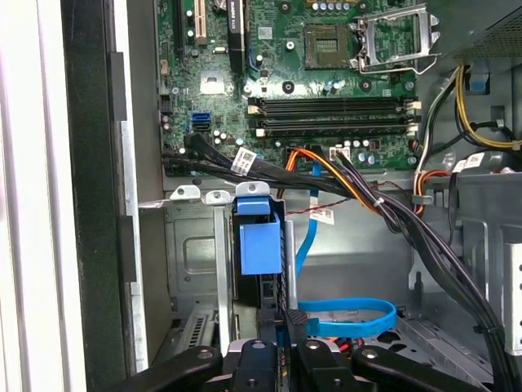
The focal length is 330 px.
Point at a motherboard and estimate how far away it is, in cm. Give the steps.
Pixel: (262, 77)
Endpoints: (158, 84), (414, 84)
Size in pixels = 414 - 158 = 256 px
Actual size: about 24.6 cm
Distance = focal length * actual size / size in pixels = 330 * 24.6 / 256 = 31.7 cm
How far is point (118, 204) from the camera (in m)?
0.152
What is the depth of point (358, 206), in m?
0.334
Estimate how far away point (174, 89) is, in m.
0.302
